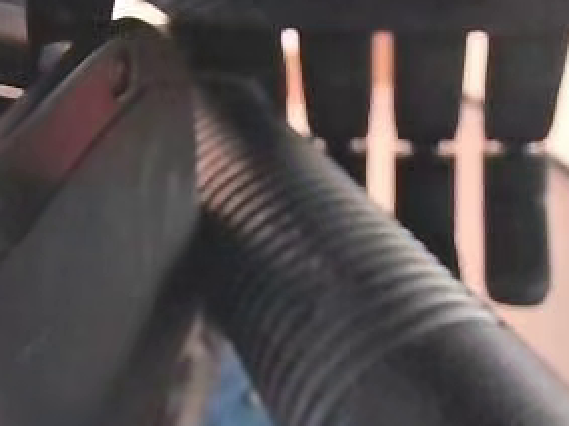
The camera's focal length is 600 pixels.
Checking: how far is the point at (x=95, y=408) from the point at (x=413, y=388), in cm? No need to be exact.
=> About 4 cm, straight-line.
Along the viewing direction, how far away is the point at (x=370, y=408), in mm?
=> It's roughly 65 mm from the lens.
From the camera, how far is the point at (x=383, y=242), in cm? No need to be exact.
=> Roughly 8 cm.
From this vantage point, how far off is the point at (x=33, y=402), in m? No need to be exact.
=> Looks like 0.07 m.
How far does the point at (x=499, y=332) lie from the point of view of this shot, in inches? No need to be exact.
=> 3 in, roughly.
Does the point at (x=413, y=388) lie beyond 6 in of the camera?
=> no
